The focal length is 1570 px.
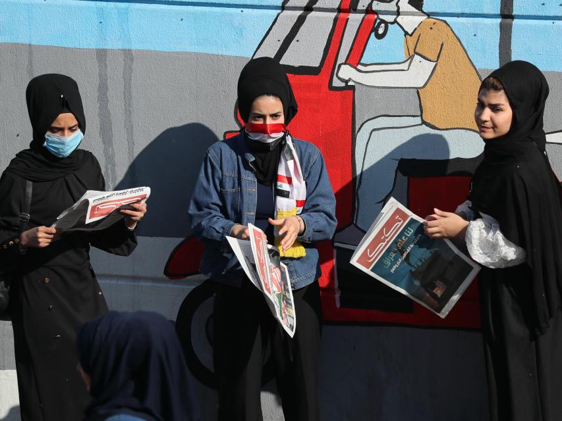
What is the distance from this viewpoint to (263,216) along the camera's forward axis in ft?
25.7

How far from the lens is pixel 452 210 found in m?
8.87

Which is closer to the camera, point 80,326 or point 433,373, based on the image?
point 80,326

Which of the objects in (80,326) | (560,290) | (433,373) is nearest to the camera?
(80,326)

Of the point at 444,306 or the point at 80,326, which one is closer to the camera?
the point at 80,326

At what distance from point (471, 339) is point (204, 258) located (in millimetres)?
1768

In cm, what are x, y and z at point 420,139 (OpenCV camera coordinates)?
(78, -40, 885)

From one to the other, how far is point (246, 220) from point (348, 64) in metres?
1.52

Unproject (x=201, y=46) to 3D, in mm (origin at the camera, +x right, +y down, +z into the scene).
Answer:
(-454, -944, 9006)

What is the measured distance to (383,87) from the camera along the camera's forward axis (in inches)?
348

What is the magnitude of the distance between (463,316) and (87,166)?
242cm

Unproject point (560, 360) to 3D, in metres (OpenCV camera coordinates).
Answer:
(1.34, 0.72, 7.52)

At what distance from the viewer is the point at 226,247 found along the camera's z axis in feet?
25.3

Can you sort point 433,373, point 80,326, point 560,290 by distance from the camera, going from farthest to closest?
1. point 433,373
2. point 560,290
3. point 80,326

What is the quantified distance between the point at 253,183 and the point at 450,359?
186 cm

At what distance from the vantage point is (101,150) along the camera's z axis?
30.5 ft

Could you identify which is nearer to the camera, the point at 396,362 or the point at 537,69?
the point at 537,69

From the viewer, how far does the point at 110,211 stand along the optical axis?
23.4ft

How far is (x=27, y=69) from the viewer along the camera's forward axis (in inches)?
364

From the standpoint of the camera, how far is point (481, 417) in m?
8.95

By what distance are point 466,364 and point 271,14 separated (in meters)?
2.28

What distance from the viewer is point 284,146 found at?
309 inches

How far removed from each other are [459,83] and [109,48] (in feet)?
6.68
